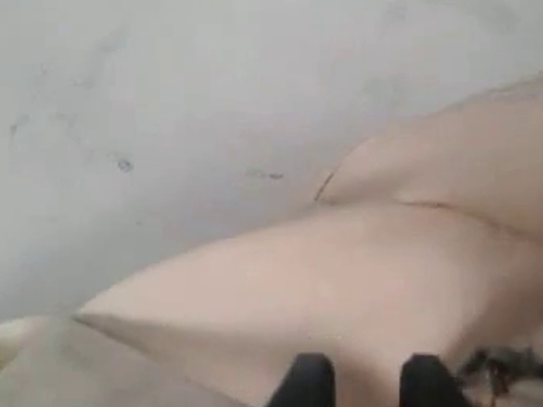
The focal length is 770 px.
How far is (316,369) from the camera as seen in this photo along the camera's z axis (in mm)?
108

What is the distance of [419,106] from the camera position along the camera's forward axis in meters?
0.412

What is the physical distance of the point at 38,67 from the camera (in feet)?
1.283

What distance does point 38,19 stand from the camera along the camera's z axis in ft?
1.336

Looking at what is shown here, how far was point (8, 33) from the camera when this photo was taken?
15.71 inches

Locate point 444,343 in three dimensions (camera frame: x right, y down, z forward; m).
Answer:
(0.033, 0.026, 0.144)

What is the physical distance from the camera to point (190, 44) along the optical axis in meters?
0.413

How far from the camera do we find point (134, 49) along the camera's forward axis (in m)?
0.406

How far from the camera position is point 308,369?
0.108 metres

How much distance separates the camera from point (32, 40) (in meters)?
0.399
